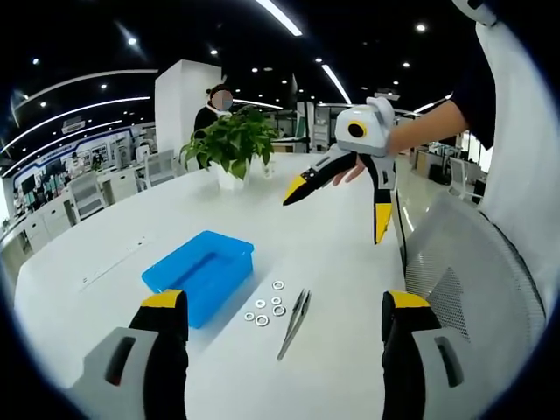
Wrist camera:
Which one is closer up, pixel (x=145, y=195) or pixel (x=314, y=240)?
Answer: I'd say pixel (x=314, y=240).
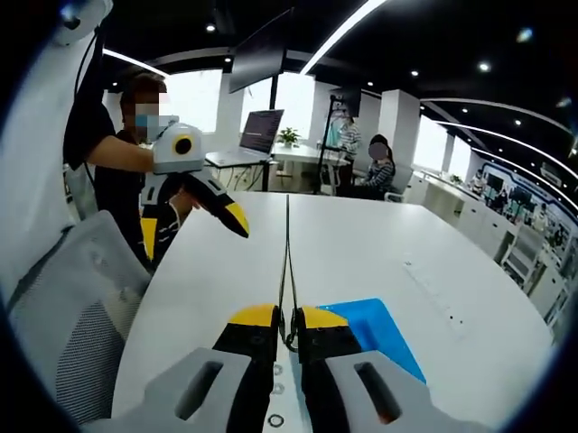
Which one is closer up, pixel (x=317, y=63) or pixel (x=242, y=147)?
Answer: I'd say pixel (x=242, y=147).
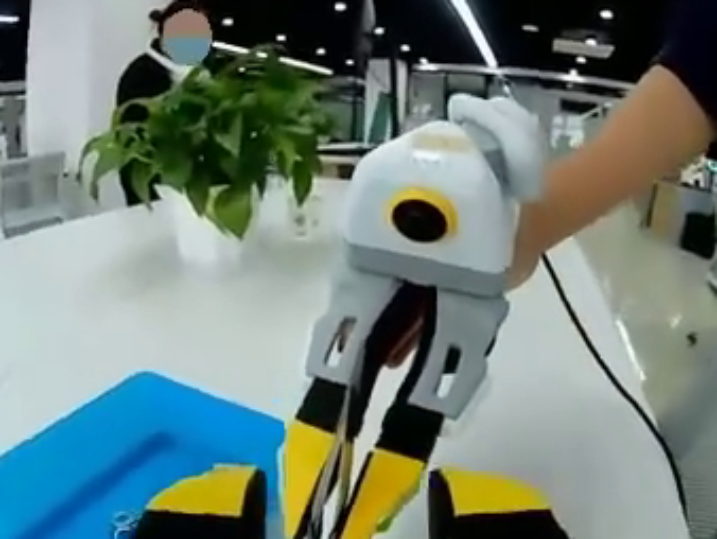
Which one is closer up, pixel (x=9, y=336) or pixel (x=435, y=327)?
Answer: I'd say pixel (x=435, y=327).
